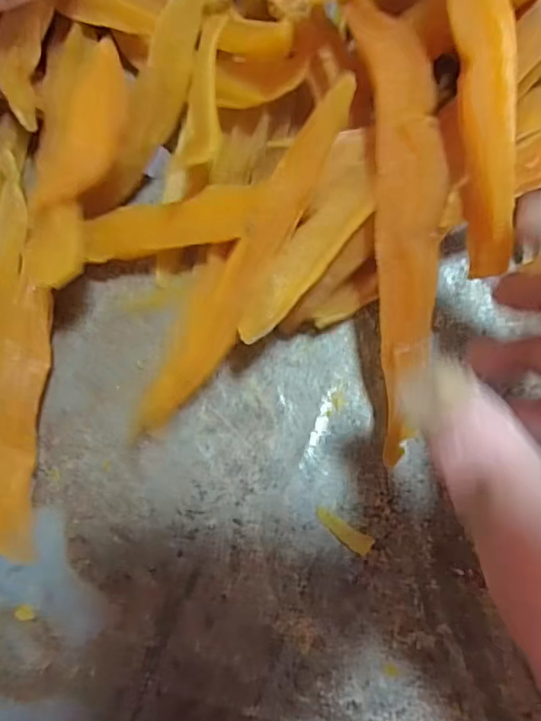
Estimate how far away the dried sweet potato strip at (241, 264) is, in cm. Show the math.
Opposite edges: (341, 78), (150, 431)
True size ~ 13.4 cm
Size in the image = sqrt((341 - 150)**2 + (431 - 78)**2) = 401 px
Focal length ~ 570 px
Depth = focal length * true size / size in the image = 570 * 13.4 / 401 = 19.0 cm
